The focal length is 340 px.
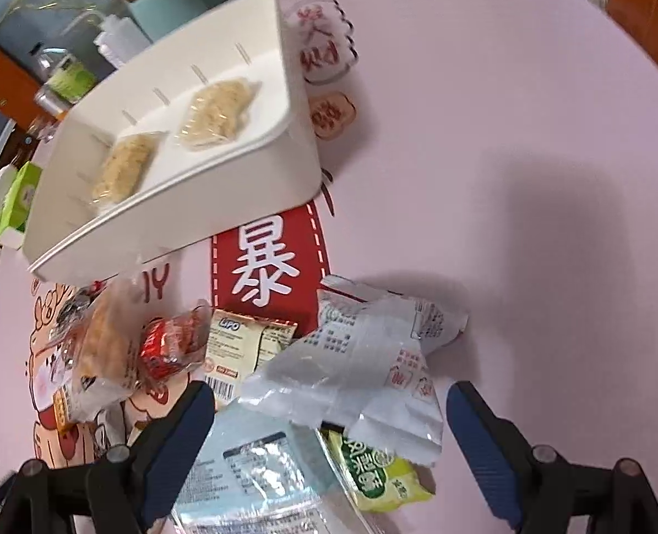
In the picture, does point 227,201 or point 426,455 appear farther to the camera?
point 227,201

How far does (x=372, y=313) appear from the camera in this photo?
14.6cm

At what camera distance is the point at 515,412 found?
6.52 inches

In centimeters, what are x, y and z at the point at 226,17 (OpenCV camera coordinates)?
(-11.0, -27.3, 27.9)

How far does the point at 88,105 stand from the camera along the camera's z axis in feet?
1.064

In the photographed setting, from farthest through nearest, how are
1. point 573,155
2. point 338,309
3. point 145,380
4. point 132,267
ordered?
point 132,267
point 145,380
point 573,155
point 338,309

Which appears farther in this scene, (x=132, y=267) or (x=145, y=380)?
(x=132, y=267)

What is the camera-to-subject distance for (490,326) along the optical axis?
0.187 meters

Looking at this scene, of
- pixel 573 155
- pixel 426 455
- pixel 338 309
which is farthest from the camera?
pixel 573 155

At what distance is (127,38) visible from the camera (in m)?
0.398

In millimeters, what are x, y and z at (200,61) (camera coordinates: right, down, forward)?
(-151, -247, 325)

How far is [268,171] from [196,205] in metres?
0.059

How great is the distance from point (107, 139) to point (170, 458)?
1.555ft

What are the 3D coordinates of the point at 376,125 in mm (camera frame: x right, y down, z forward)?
(39, -117, 259)

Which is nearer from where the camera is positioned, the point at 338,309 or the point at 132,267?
the point at 338,309

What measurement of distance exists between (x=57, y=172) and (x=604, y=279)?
1.792 ft

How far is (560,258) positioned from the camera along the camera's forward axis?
185 millimetres

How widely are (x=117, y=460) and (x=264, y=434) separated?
4.61 inches

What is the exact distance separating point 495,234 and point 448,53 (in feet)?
0.656

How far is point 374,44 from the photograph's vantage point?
0.298 meters

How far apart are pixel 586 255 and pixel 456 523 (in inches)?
7.66

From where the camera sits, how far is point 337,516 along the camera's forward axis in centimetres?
14.9

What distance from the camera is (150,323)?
9.53 inches
